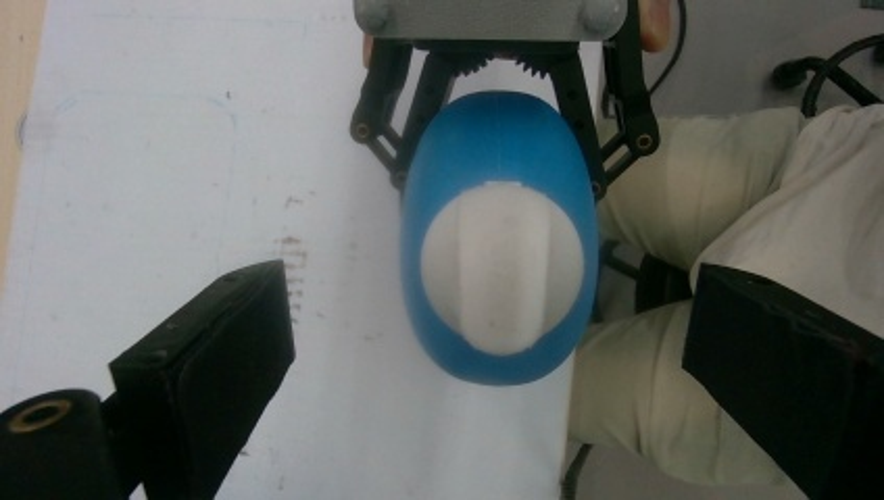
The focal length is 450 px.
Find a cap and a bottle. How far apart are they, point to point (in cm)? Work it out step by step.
Cap: pixel (505, 259), depth ≈ 9.7 cm
Bottle: pixel (490, 157), depth ≈ 11.5 cm
Gap across the image ≈ 2.6 cm
Depth gap = 11.5 - 9.7 = 1.8 cm
Total distance = sqrt(gap across the image^2 + depth gap^2) = sqrt(2.6^2 + 1.8^2) = 3.2 cm
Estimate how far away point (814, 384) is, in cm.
6.5
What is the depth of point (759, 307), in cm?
7.4
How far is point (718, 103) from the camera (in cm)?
95.6
